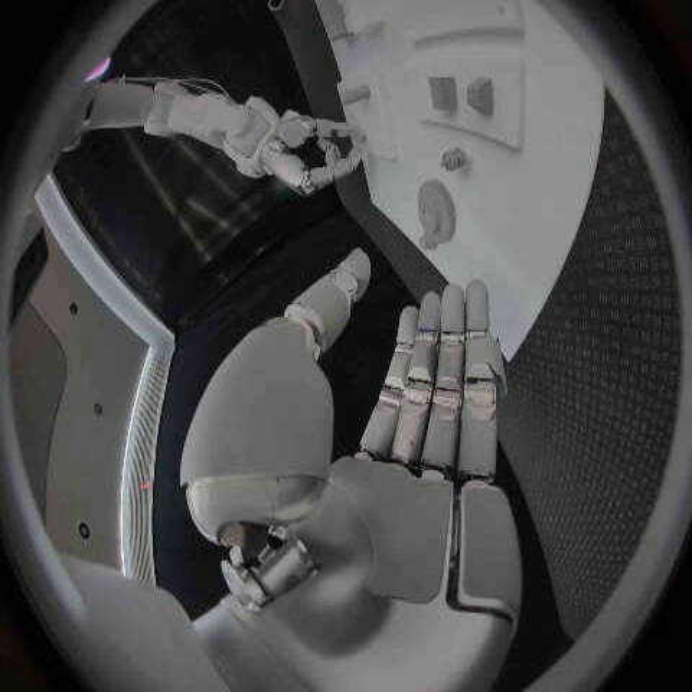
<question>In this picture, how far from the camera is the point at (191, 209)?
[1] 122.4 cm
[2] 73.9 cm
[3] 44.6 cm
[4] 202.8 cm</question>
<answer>[1]</answer>
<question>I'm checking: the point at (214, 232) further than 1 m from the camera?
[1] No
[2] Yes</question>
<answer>[2]</answer>
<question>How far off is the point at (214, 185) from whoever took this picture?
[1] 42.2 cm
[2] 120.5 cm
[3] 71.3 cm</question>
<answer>[2]</answer>
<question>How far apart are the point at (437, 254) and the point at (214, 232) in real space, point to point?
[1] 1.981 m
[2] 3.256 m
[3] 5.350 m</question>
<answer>[1]</answer>
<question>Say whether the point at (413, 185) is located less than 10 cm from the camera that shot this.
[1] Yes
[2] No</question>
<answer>[2]</answer>
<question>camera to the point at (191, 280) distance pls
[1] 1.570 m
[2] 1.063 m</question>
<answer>[1]</answer>
